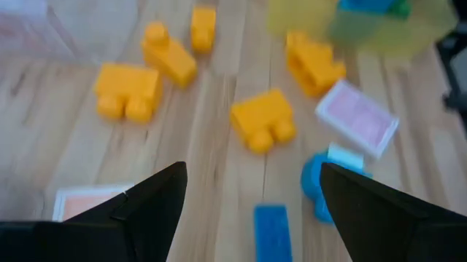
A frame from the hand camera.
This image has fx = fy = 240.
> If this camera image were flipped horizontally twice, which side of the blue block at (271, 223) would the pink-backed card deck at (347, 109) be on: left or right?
Right.
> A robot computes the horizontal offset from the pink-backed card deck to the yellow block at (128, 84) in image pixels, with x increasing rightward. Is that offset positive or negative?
Negative.
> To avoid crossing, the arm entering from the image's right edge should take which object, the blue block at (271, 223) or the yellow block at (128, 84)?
The blue block.
